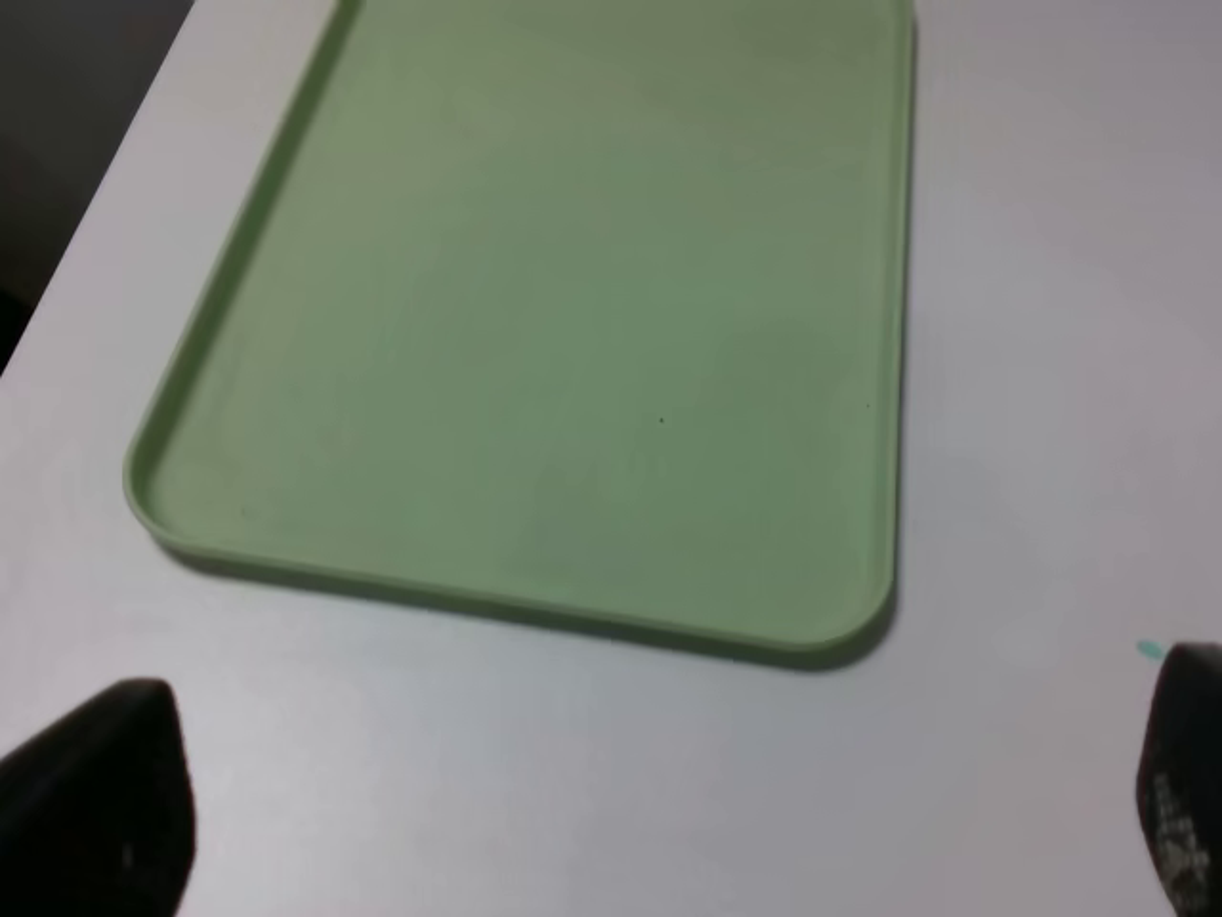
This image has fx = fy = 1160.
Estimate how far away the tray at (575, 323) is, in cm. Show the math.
True size ~ 27.2 cm
Edges: (199, 309), (903, 334)
Apparent size = sqrt((903 - 199)**2 + (334 - 309)**2) = 704 px
Depth = focal length * true size / apparent size = 1160 * 27.2 / 704 = 44.8 cm
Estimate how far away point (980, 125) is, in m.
0.531
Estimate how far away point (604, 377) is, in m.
0.441
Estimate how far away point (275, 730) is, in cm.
36.2
